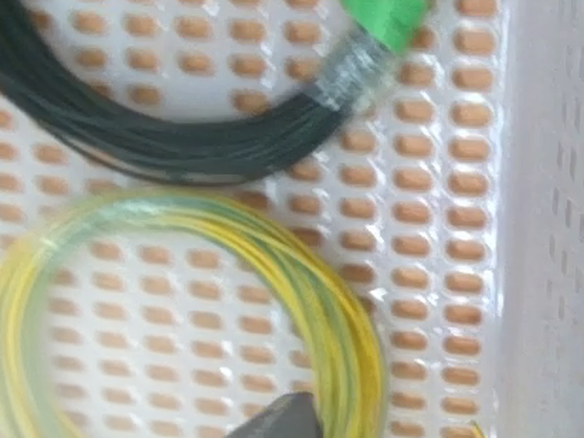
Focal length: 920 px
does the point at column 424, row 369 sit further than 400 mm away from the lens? no
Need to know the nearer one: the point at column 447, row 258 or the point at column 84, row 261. the point at column 447, row 258
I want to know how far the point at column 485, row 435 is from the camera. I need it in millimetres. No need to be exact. ~268 mm
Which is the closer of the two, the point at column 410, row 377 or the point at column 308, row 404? the point at column 308, row 404
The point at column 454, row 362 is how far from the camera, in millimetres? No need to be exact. ~266 mm
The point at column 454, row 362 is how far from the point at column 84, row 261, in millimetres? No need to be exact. ~117 mm
